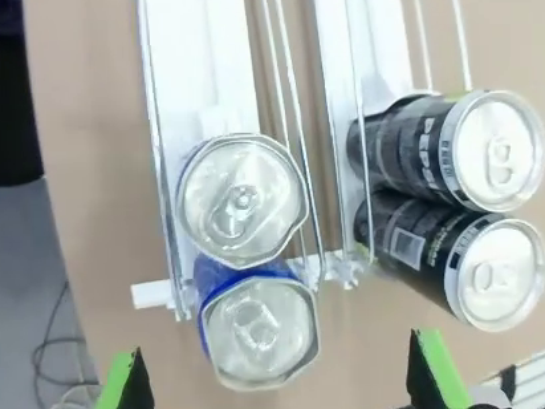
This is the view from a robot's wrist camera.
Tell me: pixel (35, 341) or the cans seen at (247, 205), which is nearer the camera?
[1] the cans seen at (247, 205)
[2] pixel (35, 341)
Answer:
1
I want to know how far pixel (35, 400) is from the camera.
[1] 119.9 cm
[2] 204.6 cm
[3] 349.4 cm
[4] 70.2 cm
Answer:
1
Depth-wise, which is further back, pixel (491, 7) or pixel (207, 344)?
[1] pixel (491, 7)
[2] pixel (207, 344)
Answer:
1
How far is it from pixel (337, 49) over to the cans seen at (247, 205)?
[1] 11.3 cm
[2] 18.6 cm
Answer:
2
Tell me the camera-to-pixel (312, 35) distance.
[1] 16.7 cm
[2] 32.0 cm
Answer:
2
